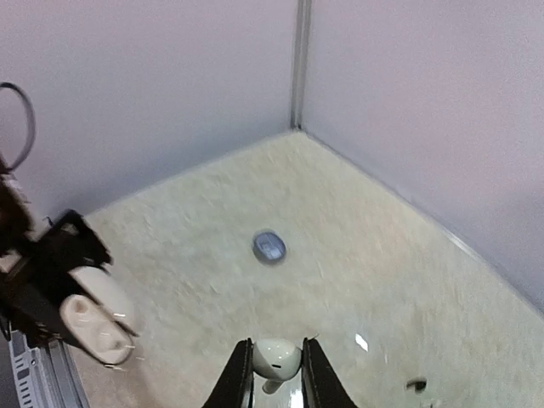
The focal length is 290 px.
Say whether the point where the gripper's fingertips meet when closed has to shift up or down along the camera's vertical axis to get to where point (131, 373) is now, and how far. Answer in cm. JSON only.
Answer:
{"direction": "down", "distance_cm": 18.9}

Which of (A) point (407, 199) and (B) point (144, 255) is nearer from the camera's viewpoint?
(B) point (144, 255)

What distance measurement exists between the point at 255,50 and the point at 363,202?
1.465ft

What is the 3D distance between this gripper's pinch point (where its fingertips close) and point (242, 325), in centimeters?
33.6

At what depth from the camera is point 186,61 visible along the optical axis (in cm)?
56.2

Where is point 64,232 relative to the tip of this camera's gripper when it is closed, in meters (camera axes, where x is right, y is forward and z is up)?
(-0.152, 0.078, 0.031)

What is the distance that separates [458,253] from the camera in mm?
500

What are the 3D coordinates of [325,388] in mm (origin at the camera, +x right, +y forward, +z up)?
(13, 62, -47)

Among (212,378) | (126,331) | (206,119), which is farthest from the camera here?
(206,119)

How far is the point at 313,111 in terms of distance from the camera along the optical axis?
79.1cm

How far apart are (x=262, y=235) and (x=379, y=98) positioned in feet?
1.310

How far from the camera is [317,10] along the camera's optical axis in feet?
2.003

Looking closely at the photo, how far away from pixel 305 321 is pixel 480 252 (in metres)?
0.417

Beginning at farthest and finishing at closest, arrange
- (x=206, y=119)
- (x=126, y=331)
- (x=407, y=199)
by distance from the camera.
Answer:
(x=206, y=119) → (x=407, y=199) → (x=126, y=331)

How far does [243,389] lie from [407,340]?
0.406 meters

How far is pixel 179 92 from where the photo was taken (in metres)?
0.596

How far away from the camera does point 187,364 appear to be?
349 mm

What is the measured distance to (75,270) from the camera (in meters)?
0.152

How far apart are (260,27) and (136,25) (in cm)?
30.0

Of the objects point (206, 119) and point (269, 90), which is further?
point (269, 90)

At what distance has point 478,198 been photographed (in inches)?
18.91

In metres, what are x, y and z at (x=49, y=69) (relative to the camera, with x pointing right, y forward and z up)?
(-0.412, 0.385, 0.246)

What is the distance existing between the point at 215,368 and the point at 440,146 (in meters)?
0.566

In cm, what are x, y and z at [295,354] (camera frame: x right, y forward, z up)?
(0.7, 8.4, -4.8)

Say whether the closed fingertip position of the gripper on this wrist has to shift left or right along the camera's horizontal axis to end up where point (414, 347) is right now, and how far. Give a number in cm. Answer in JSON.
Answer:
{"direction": "right", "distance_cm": 21.3}

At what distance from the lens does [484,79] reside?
381 millimetres

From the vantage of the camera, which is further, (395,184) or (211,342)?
(395,184)
